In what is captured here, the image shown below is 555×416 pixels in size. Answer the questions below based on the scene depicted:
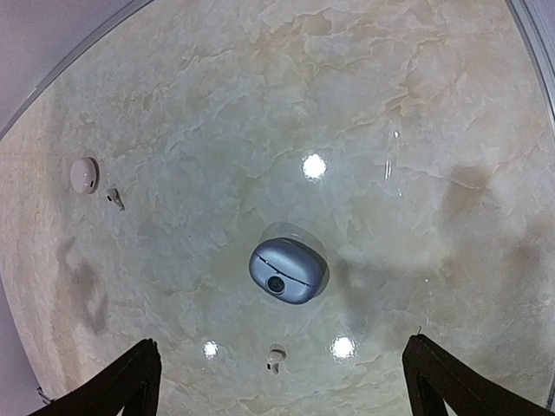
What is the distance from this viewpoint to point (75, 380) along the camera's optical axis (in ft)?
1.469

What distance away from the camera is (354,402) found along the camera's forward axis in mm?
250

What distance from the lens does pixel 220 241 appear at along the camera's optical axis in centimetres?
28.1

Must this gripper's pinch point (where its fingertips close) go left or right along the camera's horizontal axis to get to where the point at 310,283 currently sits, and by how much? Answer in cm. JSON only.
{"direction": "right", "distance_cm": 2.4}

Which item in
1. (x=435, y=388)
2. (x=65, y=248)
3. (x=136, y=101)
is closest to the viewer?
(x=435, y=388)

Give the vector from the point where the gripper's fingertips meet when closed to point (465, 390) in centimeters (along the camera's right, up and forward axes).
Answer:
(4.7, 0.6, -3.8)

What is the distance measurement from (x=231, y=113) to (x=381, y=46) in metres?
0.149

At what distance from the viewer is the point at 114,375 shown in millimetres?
66

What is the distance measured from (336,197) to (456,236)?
0.350 ft

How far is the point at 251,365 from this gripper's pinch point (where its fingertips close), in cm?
22.7

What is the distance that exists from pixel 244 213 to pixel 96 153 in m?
0.234

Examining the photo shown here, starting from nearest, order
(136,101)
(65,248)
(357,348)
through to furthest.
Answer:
(357,348), (136,101), (65,248)

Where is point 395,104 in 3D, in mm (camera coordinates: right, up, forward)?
(95, 83, 217)

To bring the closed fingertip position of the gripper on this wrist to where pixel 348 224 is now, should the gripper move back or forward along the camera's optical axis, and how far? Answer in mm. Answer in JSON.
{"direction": "forward", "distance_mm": 146}

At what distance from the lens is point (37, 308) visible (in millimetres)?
466

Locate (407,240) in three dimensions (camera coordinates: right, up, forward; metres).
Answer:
(0.104, -0.027, 0.224)

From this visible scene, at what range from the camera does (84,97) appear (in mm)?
342

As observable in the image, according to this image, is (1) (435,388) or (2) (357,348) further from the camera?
(2) (357,348)

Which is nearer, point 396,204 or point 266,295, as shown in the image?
point 396,204

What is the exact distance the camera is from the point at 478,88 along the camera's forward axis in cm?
19.1

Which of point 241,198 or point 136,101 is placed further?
point 136,101

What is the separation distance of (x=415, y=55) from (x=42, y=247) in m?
0.621

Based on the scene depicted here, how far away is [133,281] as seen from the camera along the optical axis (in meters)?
0.332

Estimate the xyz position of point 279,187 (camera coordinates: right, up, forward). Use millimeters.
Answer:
(1, 17, 256)

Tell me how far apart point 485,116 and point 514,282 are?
14.2cm

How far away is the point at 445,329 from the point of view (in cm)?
21.7

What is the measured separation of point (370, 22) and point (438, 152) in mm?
126
